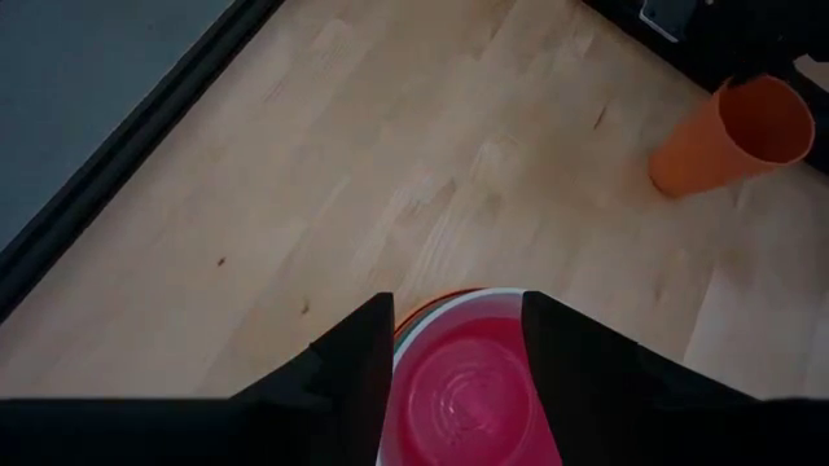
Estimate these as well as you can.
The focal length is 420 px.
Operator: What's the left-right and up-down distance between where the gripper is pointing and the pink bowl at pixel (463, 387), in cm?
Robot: 1.9 cm to the right and 13.3 cm down
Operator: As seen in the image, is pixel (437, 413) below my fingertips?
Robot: yes
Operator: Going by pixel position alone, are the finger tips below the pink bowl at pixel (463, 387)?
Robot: no
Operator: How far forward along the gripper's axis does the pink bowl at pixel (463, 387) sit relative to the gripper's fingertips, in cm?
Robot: 13.0 cm
